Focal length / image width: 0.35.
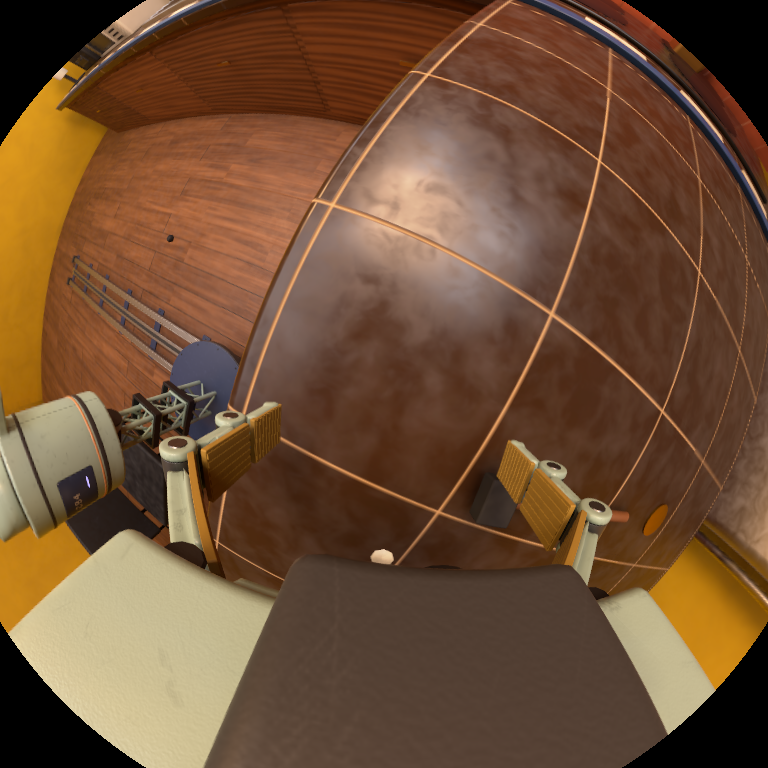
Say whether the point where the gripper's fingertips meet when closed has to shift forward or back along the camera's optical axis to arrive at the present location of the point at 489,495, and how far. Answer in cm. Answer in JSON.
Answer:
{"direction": "forward", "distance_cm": 4.3}

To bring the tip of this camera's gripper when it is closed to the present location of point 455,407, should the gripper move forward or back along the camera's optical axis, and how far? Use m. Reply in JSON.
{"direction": "forward", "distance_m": 0.062}

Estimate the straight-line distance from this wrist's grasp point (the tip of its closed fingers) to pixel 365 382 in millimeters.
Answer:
83

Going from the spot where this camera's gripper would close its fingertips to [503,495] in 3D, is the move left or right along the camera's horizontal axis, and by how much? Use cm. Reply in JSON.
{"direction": "right", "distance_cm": 11.4}

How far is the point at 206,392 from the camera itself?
100.2 cm

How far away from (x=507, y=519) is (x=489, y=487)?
1.79 inches

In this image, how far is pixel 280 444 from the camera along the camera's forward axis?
285 mm

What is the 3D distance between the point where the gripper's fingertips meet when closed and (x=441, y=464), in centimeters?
10.0

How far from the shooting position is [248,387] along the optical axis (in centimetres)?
27.5

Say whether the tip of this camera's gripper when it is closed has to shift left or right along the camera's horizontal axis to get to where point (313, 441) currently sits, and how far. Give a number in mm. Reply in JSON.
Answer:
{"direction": "left", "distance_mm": 82}

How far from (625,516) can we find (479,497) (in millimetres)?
269

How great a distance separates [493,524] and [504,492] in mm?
38

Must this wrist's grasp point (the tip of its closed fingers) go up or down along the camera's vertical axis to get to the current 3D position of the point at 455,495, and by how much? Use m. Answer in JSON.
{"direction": "down", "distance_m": 0.080}

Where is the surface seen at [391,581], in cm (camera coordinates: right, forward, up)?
(0.1, 1.9, -1.7)

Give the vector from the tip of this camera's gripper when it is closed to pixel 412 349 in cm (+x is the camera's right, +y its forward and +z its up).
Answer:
(2.0, 5.4, 7.7)

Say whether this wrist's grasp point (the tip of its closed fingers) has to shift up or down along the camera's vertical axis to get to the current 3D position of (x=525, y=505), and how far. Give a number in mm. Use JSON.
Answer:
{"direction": "down", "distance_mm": 33}

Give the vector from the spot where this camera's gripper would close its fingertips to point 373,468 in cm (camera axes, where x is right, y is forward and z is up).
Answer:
(-1.8, 8.1, -4.5)

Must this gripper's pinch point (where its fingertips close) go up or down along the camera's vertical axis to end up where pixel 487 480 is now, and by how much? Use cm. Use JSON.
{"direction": "down", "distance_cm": 5.6}

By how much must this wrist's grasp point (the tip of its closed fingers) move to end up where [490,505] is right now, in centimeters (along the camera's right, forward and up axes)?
(10.1, 4.2, -7.8)

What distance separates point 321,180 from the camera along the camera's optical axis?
1038 millimetres
